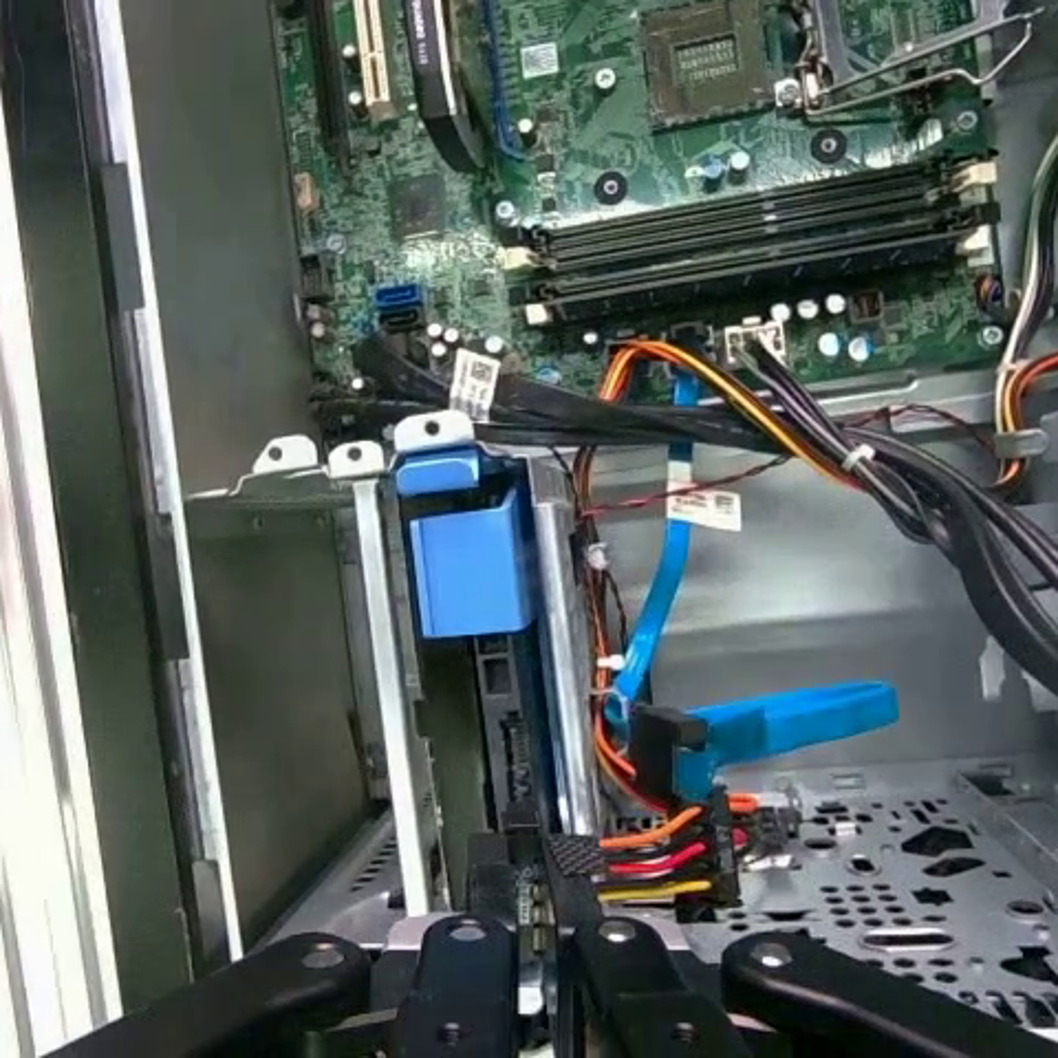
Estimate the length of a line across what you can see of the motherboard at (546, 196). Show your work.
Physical size ≈ 24.7 cm
Edge pixels: (294, 196), (992, 196)
Apparent size = 992 - 294 = 698 px
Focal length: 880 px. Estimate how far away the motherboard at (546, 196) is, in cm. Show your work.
Depth = focal length * physical size / apparent size = 880 * 24.7 / 698 = 31.1 cm
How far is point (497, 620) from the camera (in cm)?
18.6
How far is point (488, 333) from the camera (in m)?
0.325
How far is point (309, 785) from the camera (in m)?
0.285
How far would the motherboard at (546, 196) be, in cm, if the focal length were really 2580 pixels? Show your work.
Depth = focal length * physical size / apparent size = 2580 * 24.7 / 698 = 91.3 cm
